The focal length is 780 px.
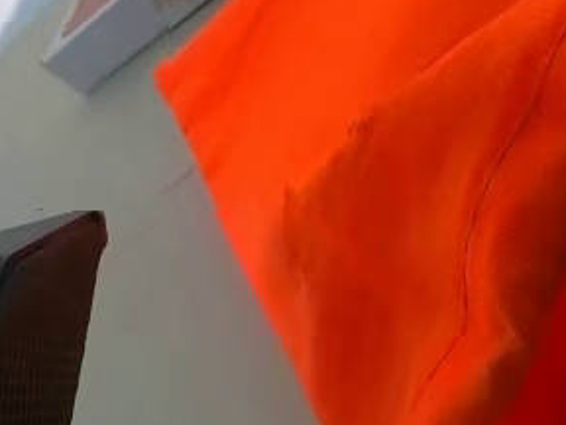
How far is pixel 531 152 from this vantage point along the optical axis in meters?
0.083

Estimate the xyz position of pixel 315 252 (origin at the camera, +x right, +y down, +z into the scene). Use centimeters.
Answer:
(0.5, 0.6, 12.2)

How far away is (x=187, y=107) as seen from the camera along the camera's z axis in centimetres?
26.1

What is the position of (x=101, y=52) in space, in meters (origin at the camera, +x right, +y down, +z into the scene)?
(-0.097, -0.086, 0.412)

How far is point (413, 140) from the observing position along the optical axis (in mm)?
99

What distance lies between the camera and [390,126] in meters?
0.103

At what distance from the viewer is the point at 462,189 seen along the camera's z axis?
3.60 inches

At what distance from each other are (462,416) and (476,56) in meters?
0.043

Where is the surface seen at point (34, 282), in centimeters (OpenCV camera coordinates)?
(-2.5, 0.7, 7.9)

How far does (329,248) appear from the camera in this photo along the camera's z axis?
11.9 cm

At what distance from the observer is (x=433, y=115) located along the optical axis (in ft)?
0.318

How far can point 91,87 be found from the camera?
441mm

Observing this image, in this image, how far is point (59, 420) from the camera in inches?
3.32
